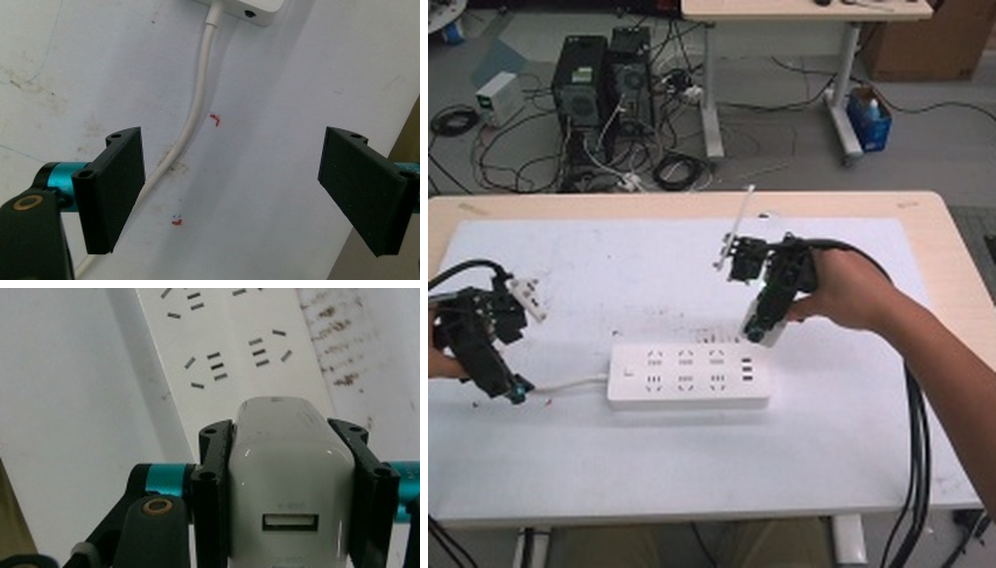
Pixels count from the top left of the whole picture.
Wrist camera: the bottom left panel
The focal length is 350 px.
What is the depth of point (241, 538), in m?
0.082
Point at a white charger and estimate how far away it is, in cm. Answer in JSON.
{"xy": [290, 501], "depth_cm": 7.9}
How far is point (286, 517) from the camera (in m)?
0.080
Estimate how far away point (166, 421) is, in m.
0.233
